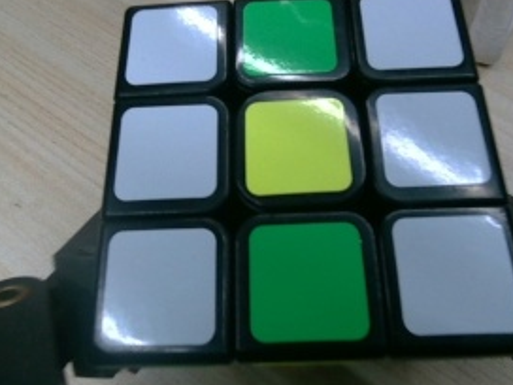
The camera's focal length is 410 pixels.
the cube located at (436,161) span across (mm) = 15
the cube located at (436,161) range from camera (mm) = 53
